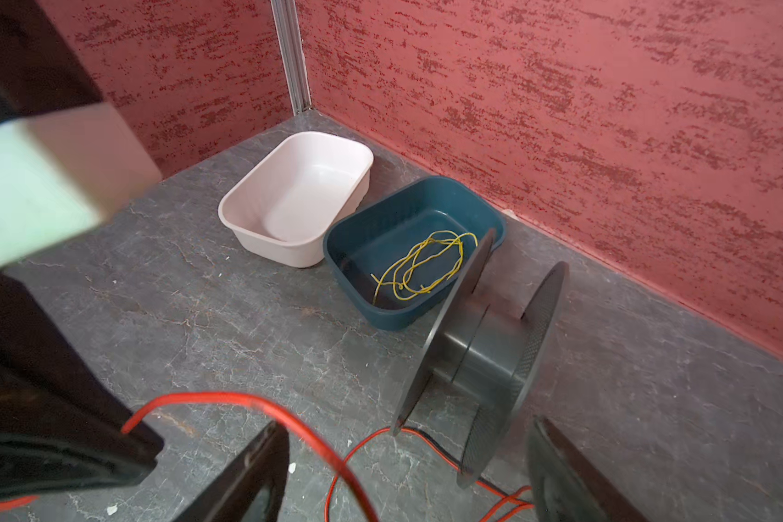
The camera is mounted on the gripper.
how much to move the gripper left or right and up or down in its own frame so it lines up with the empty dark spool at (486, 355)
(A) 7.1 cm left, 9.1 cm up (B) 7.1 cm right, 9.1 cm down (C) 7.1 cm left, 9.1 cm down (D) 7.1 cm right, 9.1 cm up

B

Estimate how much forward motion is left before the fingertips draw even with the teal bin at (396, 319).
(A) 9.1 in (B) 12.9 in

A

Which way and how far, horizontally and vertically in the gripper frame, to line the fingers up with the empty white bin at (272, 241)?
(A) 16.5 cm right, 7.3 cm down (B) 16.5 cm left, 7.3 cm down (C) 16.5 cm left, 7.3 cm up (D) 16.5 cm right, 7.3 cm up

B

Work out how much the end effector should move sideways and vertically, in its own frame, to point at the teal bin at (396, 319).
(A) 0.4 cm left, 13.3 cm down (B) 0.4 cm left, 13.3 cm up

A

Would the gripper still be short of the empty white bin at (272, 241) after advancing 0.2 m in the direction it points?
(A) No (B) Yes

B

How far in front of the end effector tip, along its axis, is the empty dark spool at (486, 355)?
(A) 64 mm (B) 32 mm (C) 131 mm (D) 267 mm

C

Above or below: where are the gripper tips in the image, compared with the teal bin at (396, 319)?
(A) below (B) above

A

